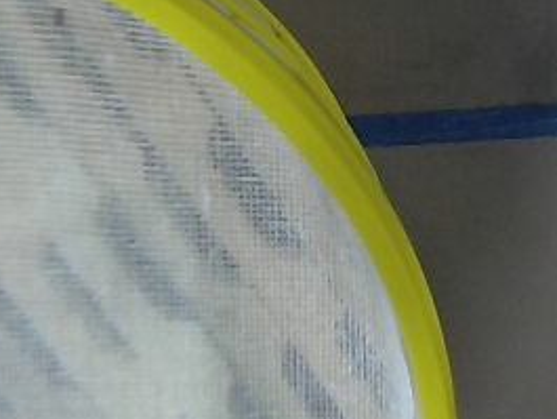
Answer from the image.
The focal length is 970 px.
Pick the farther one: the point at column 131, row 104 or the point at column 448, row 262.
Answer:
The point at column 448, row 262 is deeper.
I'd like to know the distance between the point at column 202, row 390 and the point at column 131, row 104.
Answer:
~6.4cm
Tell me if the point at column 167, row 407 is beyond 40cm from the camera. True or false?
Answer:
False.
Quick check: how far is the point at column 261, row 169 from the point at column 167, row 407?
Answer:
About 5.7cm, straight-line.
